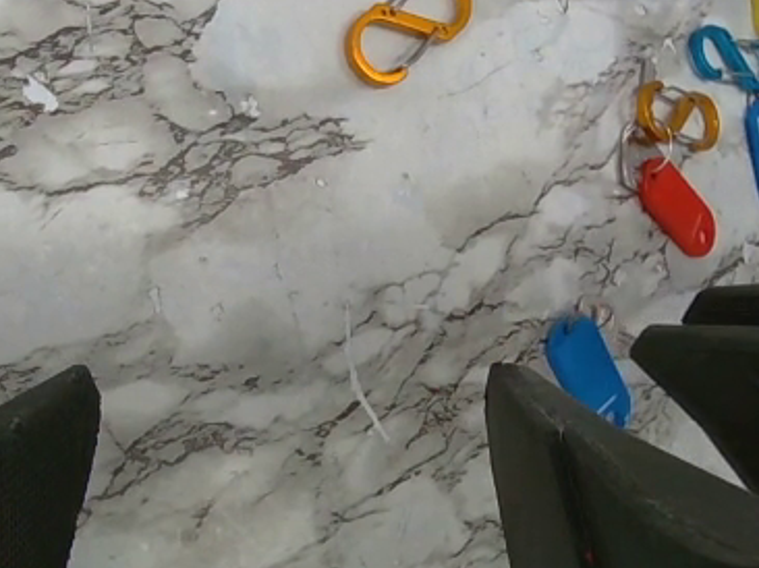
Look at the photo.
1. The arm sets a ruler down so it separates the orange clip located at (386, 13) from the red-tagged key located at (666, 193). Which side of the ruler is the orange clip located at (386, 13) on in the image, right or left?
left
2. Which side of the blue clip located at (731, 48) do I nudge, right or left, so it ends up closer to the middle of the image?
right
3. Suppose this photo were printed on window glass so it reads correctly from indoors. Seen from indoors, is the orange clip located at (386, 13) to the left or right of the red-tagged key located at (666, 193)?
left
